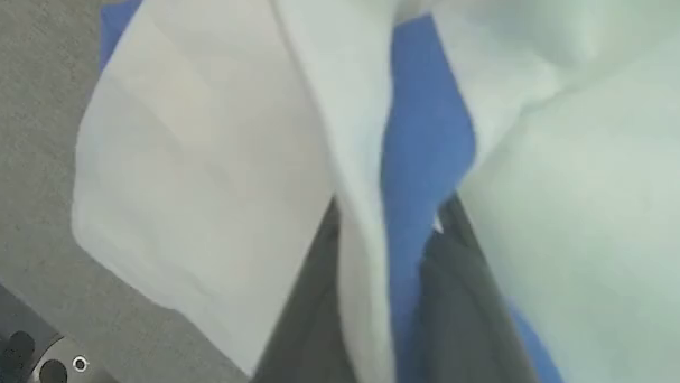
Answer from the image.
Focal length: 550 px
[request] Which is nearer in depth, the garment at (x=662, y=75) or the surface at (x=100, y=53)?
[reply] The garment at (x=662, y=75) is nearer.
